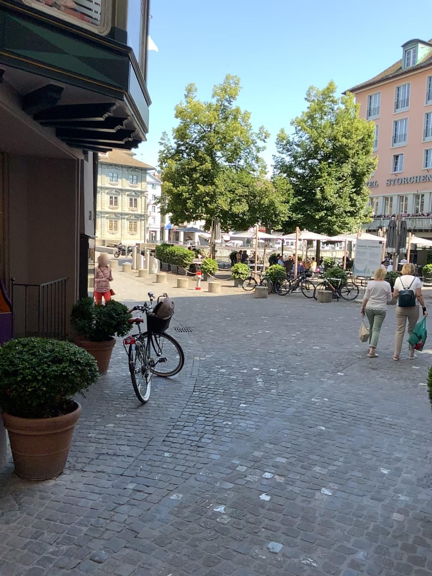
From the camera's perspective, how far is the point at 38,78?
3879 mm

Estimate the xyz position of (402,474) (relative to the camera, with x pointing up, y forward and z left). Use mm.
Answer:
(-1482, 3773, -1461)

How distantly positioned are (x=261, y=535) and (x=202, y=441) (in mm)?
1515

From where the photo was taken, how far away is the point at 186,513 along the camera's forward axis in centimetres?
310

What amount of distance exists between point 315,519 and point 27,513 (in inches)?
72.3

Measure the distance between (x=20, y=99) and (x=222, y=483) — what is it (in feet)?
12.0

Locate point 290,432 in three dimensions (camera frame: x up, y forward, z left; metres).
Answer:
(-1.40, 4.61, -0.71)

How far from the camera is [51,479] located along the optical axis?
3488 mm

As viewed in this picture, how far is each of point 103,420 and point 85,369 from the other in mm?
1358

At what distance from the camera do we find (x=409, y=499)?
3.38m

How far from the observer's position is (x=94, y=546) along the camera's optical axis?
2711mm

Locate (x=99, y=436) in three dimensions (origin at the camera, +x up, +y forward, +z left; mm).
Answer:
(-1360, 4344, 1068)

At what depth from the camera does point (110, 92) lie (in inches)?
170

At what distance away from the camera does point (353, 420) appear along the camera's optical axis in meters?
4.98

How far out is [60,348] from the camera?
141 inches

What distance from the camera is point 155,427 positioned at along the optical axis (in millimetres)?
4641
